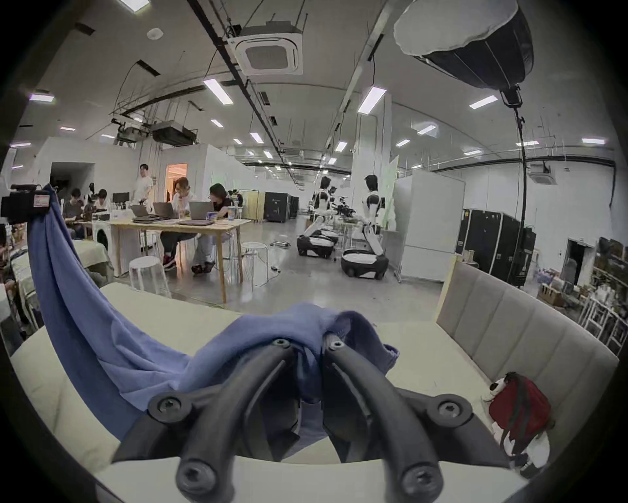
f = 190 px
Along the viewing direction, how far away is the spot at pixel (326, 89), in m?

Maybe 4.45 meters.

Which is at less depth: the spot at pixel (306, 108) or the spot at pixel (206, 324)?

The spot at pixel (206, 324), I think.

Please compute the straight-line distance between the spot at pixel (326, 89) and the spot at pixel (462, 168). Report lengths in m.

They're about 5.96 meters apart.

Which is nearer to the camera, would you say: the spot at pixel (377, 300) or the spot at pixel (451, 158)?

Going with the spot at pixel (377, 300).

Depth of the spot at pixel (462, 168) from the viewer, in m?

Its depth is about 5.45 meters.

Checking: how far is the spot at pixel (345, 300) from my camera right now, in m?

Somewhere near 2.01 meters.

